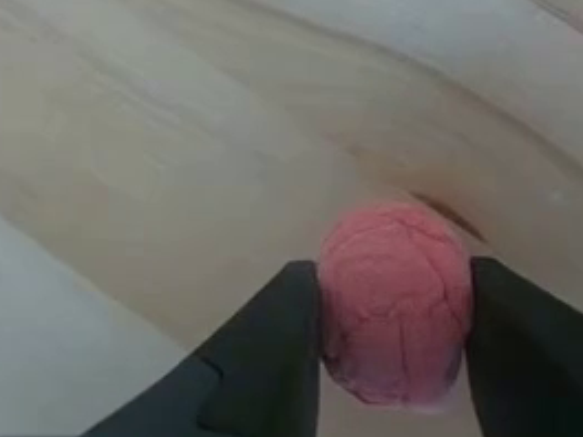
The surface at (171, 380) is how far from the camera (inches)? Round it. Return JSON. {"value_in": 3}
The surface at (221, 369) is how far from the camera (inches)? Round it. Return JSON. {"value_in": 3}
The surface at (129, 162) is how far from the camera (inches)? Round it. Return JSON. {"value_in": 5}
The surface at (144, 268) is how far from the camera (inches)? Round it. Return JSON. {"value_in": 5}
The surface at (471, 380) is how far from the camera (inches)? Round it. Return JSON. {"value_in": 4}
The surface at (204, 146) is how far from the camera (inches)? Round it. Return JSON. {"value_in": 5}
What's the camera's distance to the surface at (257, 164) (inches)? Round it. Return JSON. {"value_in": 5}
